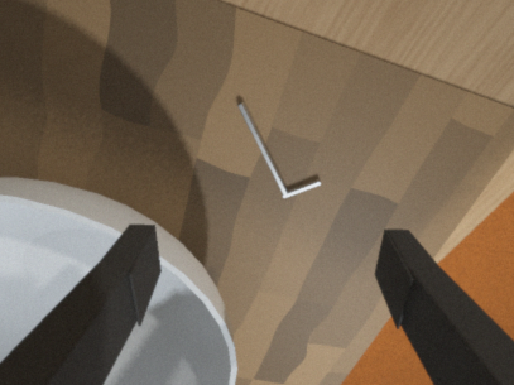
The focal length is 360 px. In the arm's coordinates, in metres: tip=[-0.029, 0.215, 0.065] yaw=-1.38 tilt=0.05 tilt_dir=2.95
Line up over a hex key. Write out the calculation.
Hex key: at (268, 157)
Going straight down, the gripper lands at: (270, 143)
Offset right in the picture ≈ -0.001 m
Offset up in the picture ≈ -0.006 m
Picture right, in the arm's axes = (cos(yaw), sin(yaw)) = (cos(-1.38), sin(-1.38)) = (0.190, -0.982)
Picture up, in the arm's axes = (-sin(yaw), cos(yaw)) = (0.982, 0.190)
Move = offset right · picture right + offset up · picture up = -0.001 · (0.190, -0.982) + (-0.006) · (0.982, 0.190) = (-0.006, 0.000) m
Goal = tip + move = (-0.029, 0.215) + (-0.006, 0.000) = (-0.035, 0.215) m
Length of the move = √((-0.006)² + 0.000²) = 0.006 m
Lined up before moving (within 0.02 m)? 0.006 < 0.02, so yes
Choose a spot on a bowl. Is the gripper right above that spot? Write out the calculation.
Bowl: at (6, 279)
Going straight down, the gripper lands at: (270, 143)
Offset right in the picture ≈ -0.162 m
Offset up in the picture ≈ -0.095 m
Picture right, in the arm's axes = (cos(yaw), sin(yaw)) = (cos(-1.38), sin(-1.38)) = (0.190, -0.982)
Picture up, in the arm's axes = (-sin(yaw), cos(yaw)) = (0.982, 0.190)
Move = offset right · picture right + offset up · picture up = -0.162 · (0.190, -0.982) + (-0.095) · (0.982, 0.190) = (-0.124, 0.141) m
Goal = tip + move = (-0.029, 0.215) + (-0.124, 0.141) = (-0.153, 0.356) m
Length of the move = √((-0.124)² + 0.141²) = 0.188 m
Lined up (within 0.02 m)? 0.188 ≥ 0.02, so no
